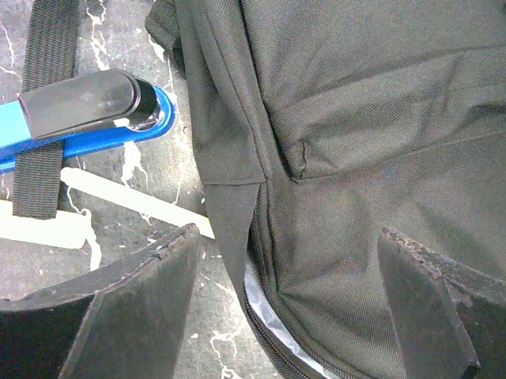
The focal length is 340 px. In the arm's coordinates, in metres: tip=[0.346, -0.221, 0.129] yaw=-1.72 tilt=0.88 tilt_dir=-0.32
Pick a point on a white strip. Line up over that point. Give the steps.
White strip: pixel (122, 200)
Going straight down, the gripper lands at: (276, 225)
Gap right in the picture ≈ -0.098 m
Gap up in the picture ≈ 0.012 m
Picture right, in the arm's axes = (cos(yaw), sin(yaw)) = (cos(-1.72), sin(-1.72)) = (-0.149, -0.989)
Picture up, in the arm's axes = (-sin(yaw), cos(yaw)) = (0.989, -0.149)
Move = gap right * picture right + gap up * picture up = -0.098 * (-0.149, -0.989) + 0.012 * (0.989, -0.149) = (0.026, 0.095) m
Goal = tip + move = (0.346, -0.221) + (0.026, 0.095) = (0.372, -0.126) m
Distance to move = sqrt(0.026^2 + 0.095^2) = 0.098 m
Lined up before the move (within 0.02 m)? 0.098 >= 0.02, so no
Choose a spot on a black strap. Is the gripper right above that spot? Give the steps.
Black strap: pixel (50, 43)
Going straight down, the gripper lands at: (276, 225)
Gap right in the picture ≈ -0.142 m
Gap up in the picture ≈ 0.117 m
Picture right, in the arm's axes = (cos(yaw), sin(yaw)) = (cos(-1.72), sin(-1.72)) = (-0.149, -0.989)
Picture up, in the arm's axes = (-sin(yaw), cos(yaw)) = (0.989, -0.149)
Move = gap right * picture right + gap up * picture up = -0.142 * (-0.149, -0.989) + 0.117 * (0.989, -0.149) = (0.137, 0.123) m
Goal = tip + move = (0.346, -0.221) + (0.137, 0.123) = (0.483, -0.098) m
Distance to move = sqrt(0.137^2 + 0.123^2) = 0.184 m
Lined up (within 0.02 m)? 0.184 >= 0.02, so no
